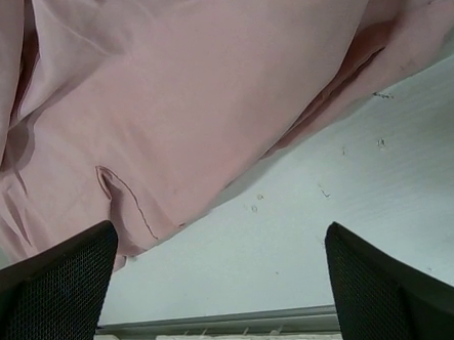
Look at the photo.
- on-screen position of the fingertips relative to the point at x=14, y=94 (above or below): below
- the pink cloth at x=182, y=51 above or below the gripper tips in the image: above
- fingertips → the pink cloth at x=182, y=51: 99 mm
